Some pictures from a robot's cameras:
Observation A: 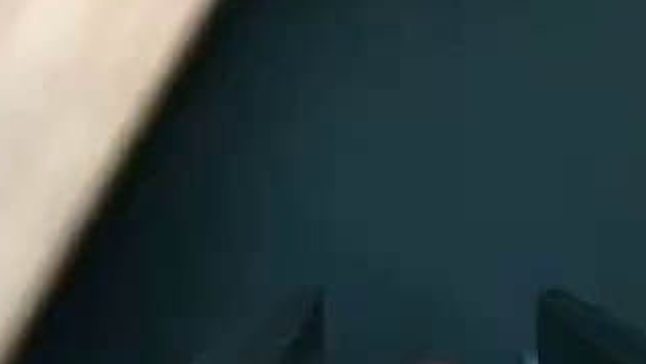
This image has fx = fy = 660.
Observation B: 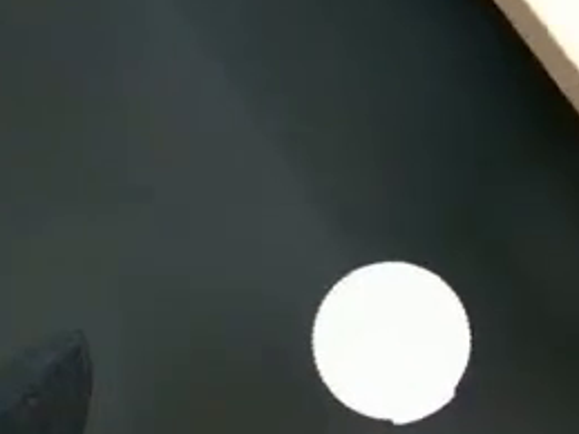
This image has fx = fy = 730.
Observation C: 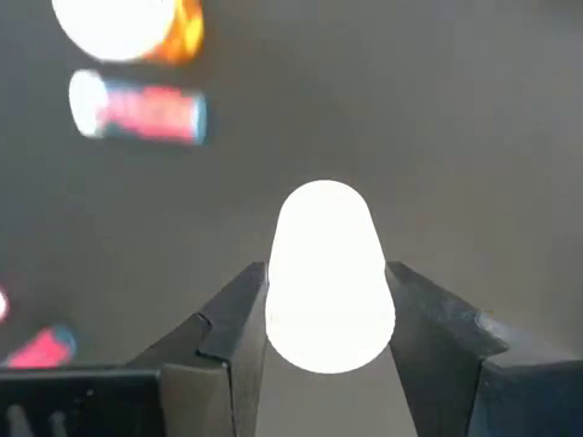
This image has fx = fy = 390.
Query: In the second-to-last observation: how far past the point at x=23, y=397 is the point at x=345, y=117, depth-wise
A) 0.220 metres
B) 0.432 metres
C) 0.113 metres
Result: C
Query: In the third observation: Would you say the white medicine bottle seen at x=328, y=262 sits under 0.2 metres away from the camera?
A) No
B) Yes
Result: B
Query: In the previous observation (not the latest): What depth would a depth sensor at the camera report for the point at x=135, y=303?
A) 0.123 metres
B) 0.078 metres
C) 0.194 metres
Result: C
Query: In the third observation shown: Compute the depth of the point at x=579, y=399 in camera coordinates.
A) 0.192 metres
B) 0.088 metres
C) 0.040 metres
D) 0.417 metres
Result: C
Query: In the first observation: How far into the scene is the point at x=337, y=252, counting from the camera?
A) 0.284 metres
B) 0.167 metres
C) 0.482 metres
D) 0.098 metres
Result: A
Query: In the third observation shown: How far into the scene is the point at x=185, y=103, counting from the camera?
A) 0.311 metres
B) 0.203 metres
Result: B
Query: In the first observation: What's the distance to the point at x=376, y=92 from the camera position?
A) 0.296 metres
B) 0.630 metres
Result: A
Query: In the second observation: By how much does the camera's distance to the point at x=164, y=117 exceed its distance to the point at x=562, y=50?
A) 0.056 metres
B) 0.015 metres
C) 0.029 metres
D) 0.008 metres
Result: A
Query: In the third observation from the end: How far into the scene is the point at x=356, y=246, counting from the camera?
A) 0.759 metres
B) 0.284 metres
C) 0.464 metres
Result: B
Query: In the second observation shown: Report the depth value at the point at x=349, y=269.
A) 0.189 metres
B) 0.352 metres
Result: A
